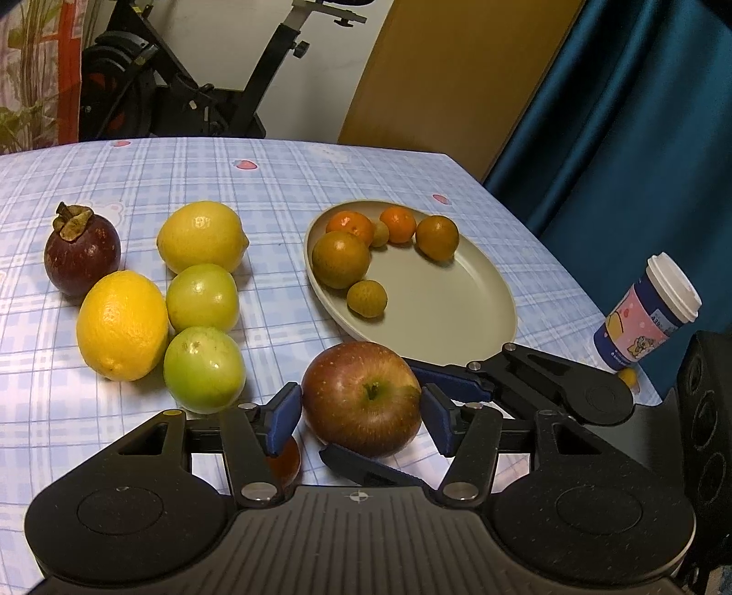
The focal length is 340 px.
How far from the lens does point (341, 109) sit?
1124 mm

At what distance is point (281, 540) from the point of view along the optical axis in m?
0.05

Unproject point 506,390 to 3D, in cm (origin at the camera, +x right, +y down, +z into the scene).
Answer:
(7.3, 4.2, 15.9)

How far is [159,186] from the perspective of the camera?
0.923 feet

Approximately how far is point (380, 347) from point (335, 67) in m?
1.21

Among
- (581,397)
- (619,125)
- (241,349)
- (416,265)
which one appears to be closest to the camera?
(581,397)

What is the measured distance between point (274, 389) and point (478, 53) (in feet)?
2.08

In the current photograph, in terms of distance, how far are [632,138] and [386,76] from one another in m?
0.44

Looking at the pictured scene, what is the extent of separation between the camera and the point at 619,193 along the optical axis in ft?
1.32

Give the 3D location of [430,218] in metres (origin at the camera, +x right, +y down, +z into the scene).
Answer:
(0.065, -0.085, 0.318)

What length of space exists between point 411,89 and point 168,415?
2.101 ft

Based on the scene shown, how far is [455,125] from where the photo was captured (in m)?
0.58

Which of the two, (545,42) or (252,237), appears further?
(545,42)

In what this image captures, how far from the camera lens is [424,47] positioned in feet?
1.55

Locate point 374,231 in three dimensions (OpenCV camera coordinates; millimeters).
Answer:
(10, -62, 282)

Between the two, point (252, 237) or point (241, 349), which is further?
point (252, 237)

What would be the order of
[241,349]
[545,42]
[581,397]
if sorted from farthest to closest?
[545,42] → [241,349] → [581,397]

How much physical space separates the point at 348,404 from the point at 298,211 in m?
0.23

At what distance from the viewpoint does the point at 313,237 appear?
0.875ft

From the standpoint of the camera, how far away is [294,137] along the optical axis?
118.9 centimetres

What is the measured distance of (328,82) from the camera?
3.407 feet

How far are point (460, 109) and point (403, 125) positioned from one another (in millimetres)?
116

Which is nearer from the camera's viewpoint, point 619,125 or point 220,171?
point 220,171
